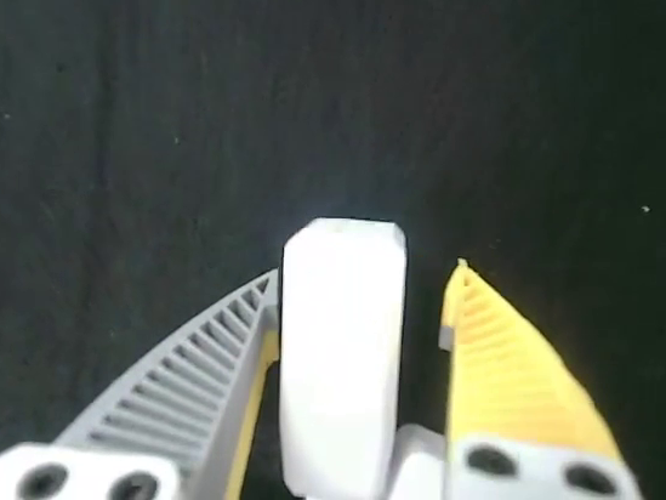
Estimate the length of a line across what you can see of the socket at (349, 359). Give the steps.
Real size ≈ 2.2 cm
Endpoints: (281, 358), (400, 360)
Size in the image = √((400 − 281)² + (360 − 358)²) = 119 px
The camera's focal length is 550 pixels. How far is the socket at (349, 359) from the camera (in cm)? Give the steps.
Depth = focal length × real size ÷ size in the image = 550 × 2.2 ÷ 119 = 10.2 cm
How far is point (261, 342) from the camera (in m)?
0.11
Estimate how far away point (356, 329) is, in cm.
9.7
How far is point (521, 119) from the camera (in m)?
0.13
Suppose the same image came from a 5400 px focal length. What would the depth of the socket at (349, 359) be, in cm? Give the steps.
Depth = focal length × real size ÷ size in the image = 5400 × 2.2 ÷ 119 = 99.8 cm
